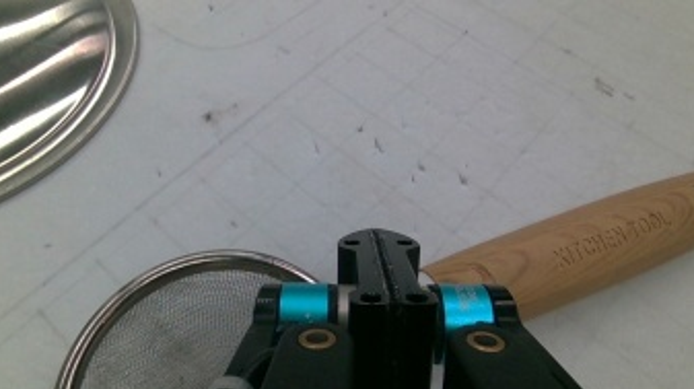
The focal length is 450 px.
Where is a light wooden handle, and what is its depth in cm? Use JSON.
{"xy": [594, 237], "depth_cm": 12.0}
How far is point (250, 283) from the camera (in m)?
0.110
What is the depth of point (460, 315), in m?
0.075
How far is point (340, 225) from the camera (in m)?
0.138
